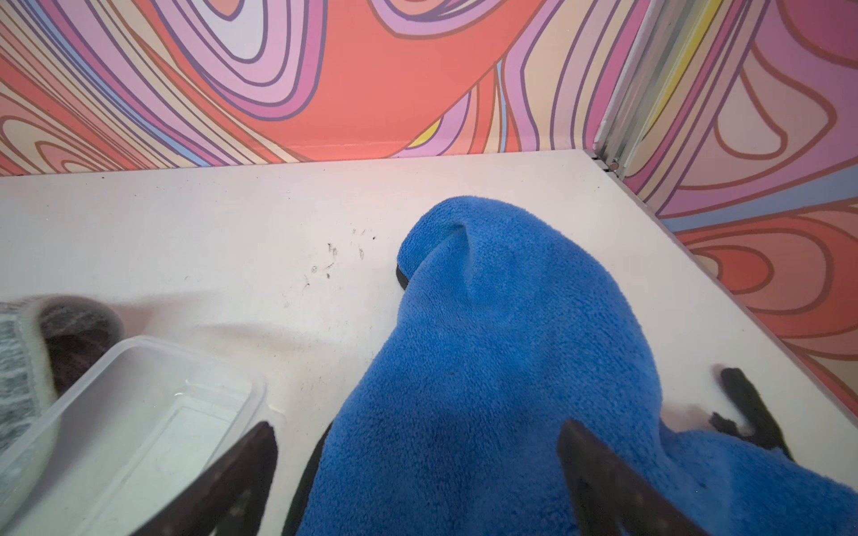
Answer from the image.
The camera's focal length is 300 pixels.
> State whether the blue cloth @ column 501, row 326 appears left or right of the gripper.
right
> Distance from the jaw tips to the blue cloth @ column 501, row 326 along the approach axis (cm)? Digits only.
7.0
